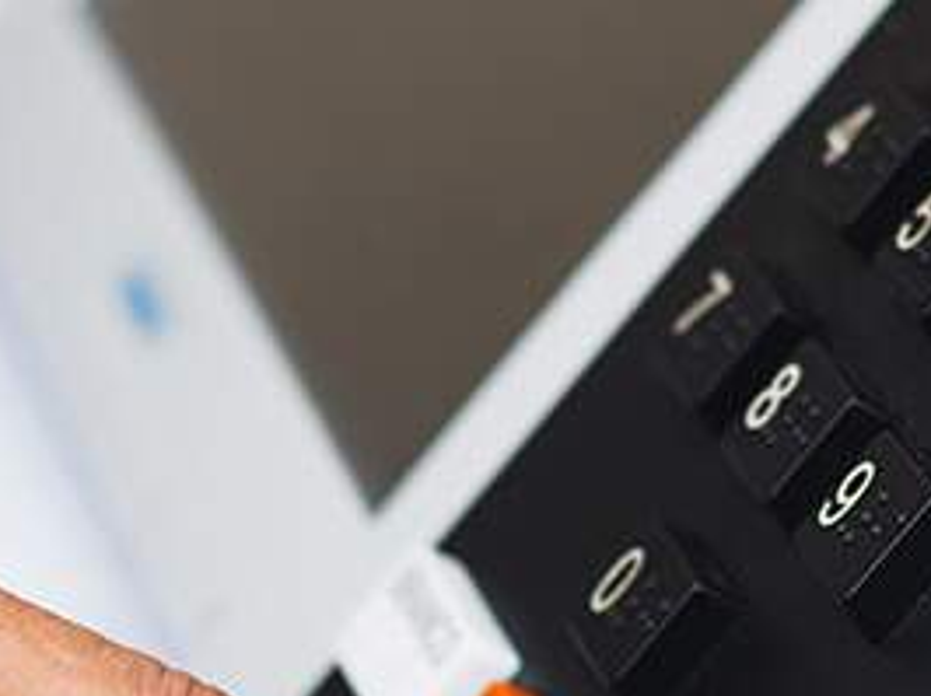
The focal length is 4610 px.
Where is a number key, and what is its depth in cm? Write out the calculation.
Pixel: (883, 536)
Opposite edges: (859, 627), (904, 445)
Size in pixels = sqrt((904 - 859)^2 + (627 - 445)^2) = 187 px
Actual size ≈ 1.8 cm
Depth = focal length * actual size / size in pixels = 4610 * 1.8 / 187 = 44.4 cm
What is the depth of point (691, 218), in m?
0.50
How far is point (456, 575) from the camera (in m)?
0.50
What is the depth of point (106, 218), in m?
0.61
